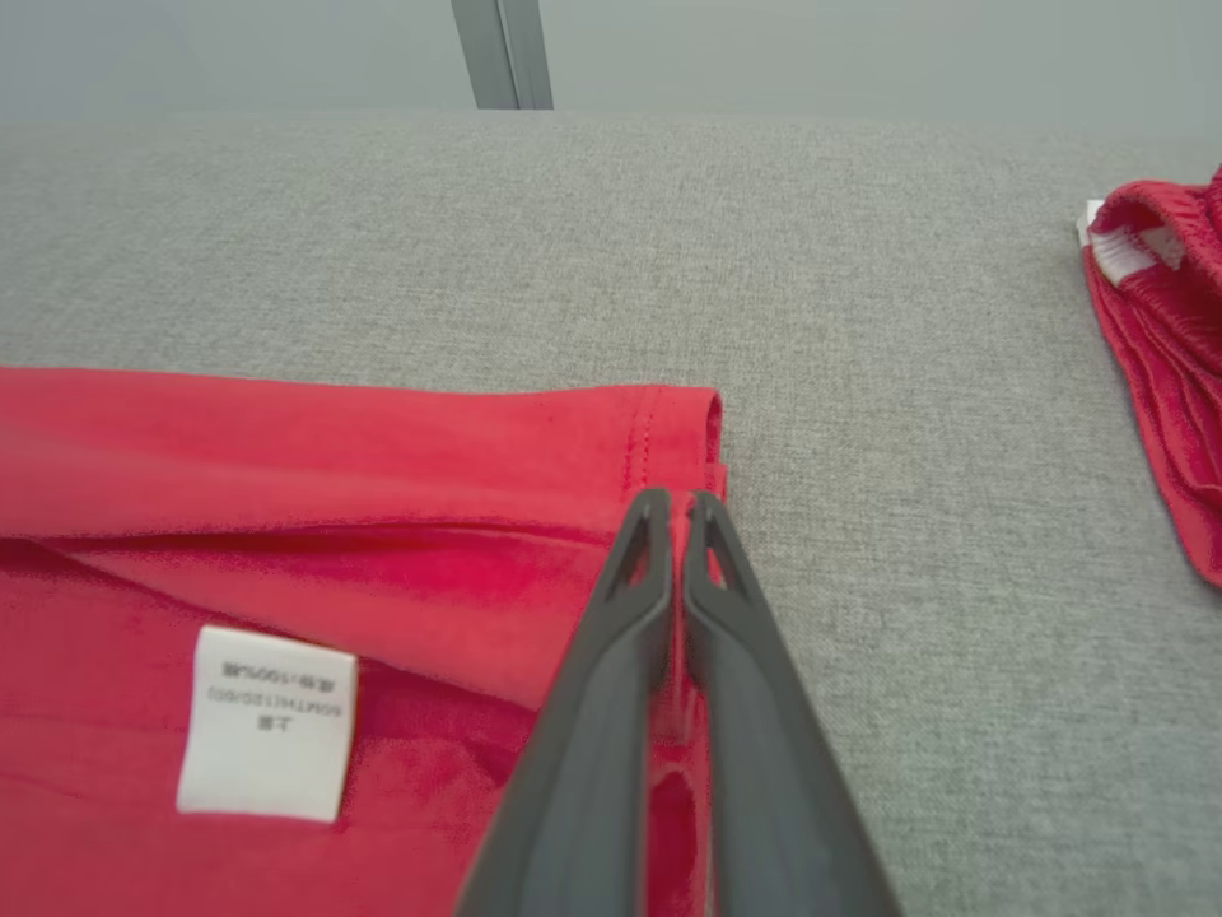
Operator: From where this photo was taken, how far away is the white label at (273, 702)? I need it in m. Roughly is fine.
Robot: 0.10 m
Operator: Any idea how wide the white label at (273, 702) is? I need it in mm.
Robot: 26 mm
